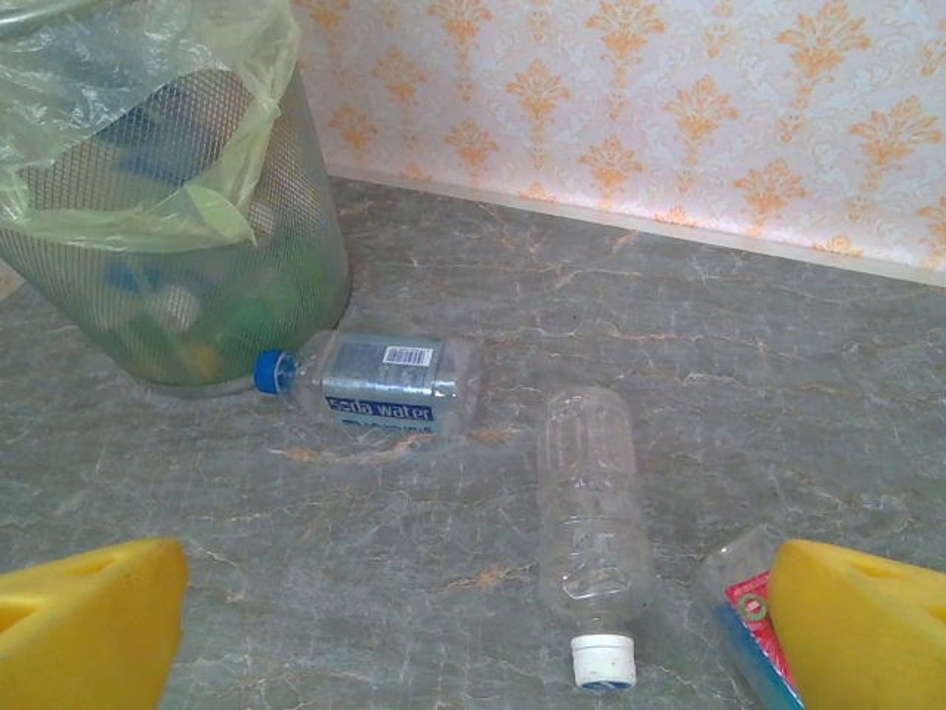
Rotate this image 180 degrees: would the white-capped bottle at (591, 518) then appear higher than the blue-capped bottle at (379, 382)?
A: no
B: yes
B
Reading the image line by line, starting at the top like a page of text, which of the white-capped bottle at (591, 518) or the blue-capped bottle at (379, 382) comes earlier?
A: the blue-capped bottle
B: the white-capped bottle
A
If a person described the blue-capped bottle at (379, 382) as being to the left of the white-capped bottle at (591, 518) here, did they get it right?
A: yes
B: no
A
